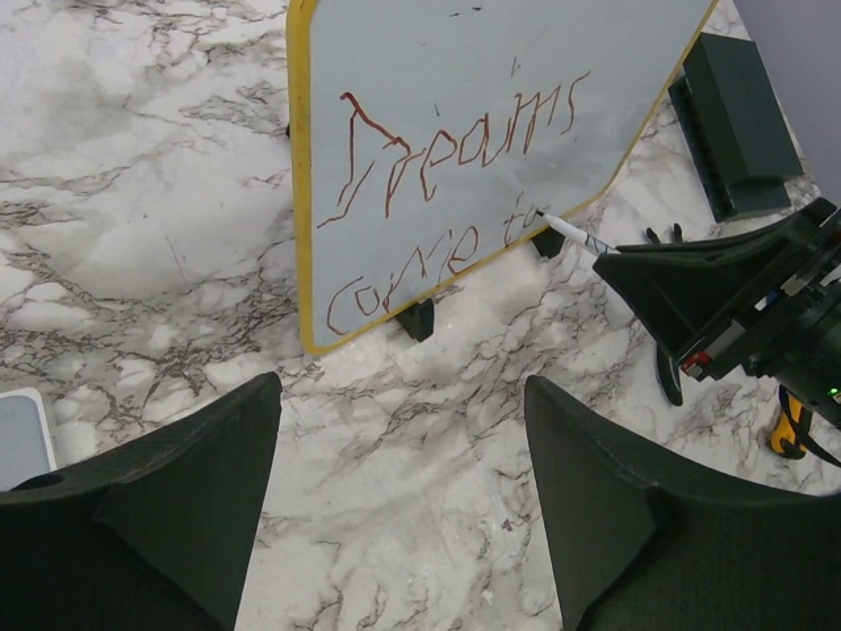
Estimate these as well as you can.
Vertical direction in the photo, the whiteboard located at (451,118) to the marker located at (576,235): down.
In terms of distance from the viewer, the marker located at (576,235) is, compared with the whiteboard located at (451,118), farther.
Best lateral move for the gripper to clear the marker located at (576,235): left.
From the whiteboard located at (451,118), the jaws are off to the left as seen in the photo.
